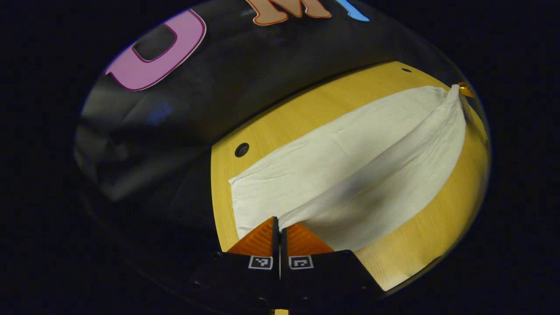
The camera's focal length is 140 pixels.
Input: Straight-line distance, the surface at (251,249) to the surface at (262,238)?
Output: ~1.8 cm
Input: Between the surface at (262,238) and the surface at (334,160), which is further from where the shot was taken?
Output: the surface at (334,160)
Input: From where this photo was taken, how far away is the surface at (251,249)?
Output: ~8.0 cm
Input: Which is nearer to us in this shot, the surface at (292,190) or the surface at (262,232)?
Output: the surface at (262,232)
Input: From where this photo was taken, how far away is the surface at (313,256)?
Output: ~6.5 cm
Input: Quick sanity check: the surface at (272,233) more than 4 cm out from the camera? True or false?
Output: true
